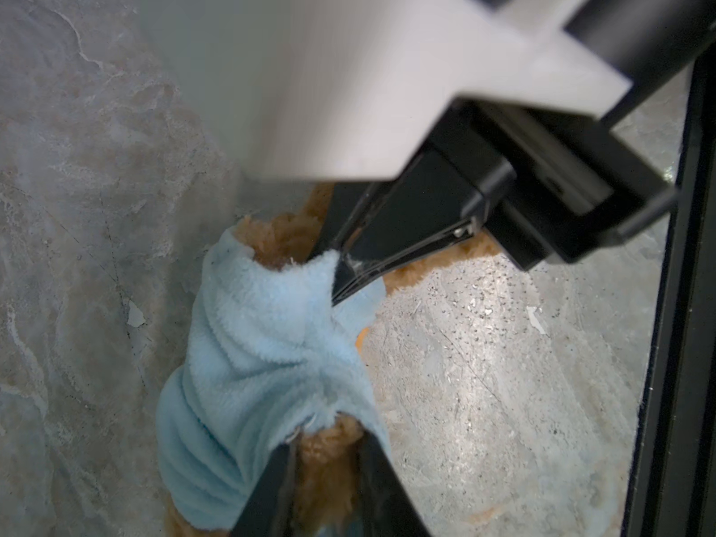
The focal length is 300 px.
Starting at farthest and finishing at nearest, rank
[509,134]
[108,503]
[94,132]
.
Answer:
[94,132], [108,503], [509,134]

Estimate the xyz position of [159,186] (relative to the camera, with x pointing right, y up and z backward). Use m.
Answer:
(-0.168, 0.064, -0.238)

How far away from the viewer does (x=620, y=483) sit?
24.0 cm

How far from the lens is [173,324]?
0.757 feet

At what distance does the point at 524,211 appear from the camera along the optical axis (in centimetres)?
10.0

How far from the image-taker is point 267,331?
0.324 feet

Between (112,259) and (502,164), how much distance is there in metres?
0.286

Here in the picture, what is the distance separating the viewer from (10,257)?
0.227 metres

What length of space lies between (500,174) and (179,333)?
246mm

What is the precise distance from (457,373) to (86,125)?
363mm

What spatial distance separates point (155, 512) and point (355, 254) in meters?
0.271

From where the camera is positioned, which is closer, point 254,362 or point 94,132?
point 254,362

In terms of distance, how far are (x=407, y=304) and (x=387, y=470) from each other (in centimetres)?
17.4

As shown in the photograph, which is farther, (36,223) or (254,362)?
(36,223)

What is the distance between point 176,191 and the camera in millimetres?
238

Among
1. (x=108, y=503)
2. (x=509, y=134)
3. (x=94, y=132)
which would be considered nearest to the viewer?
(x=509, y=134)

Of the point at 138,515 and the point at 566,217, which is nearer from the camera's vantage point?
the point at 566,217

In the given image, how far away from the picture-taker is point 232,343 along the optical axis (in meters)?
0.103

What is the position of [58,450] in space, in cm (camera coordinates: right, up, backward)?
(-24.6, -14.0, -21.9)

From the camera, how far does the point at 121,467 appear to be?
22.0 centimetres

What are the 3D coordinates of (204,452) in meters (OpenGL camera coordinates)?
(-0.062, -0.069, -0.113)

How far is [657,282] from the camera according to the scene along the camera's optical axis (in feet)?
0.827

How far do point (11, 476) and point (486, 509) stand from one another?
38.2cm
